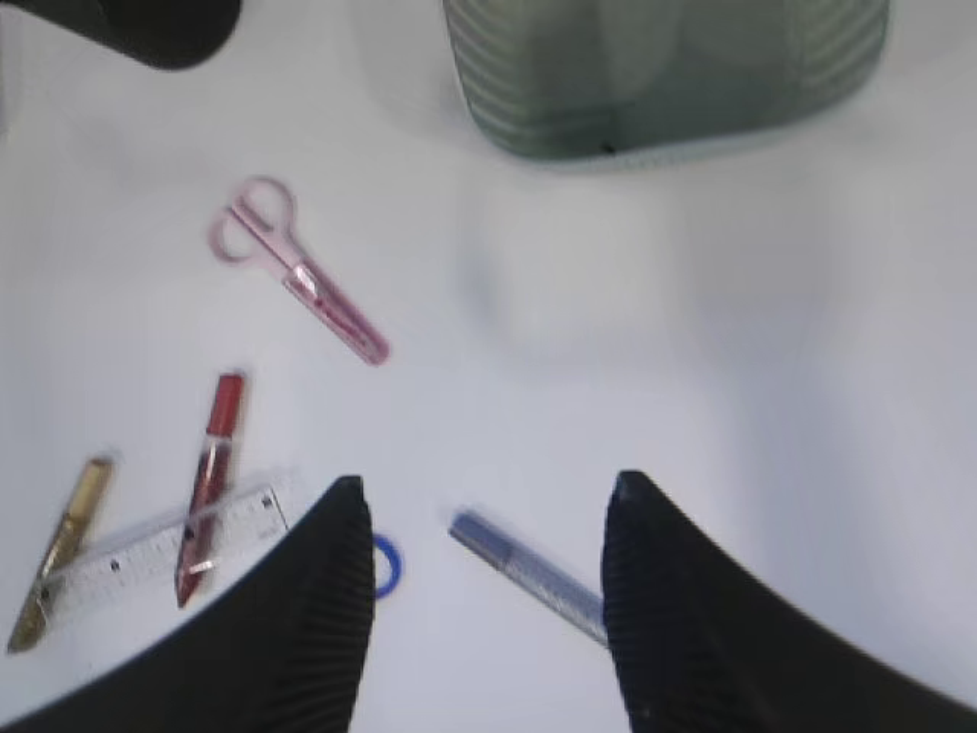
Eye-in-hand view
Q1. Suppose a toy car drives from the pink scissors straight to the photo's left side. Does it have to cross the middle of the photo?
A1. no

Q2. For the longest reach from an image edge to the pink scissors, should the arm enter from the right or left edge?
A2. right

